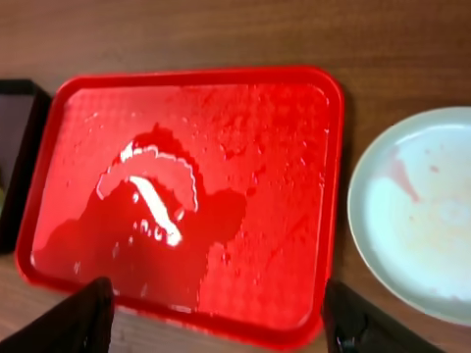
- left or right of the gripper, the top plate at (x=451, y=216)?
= right
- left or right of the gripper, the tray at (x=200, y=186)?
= left
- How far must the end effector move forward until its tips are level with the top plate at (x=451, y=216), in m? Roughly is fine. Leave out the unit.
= 0.18
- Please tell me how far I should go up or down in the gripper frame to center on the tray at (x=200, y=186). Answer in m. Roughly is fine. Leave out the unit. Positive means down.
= 0.10
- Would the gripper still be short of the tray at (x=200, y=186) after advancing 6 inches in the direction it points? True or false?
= true
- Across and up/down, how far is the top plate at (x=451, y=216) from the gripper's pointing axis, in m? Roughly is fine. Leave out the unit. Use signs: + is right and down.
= [0.21, 0.08]
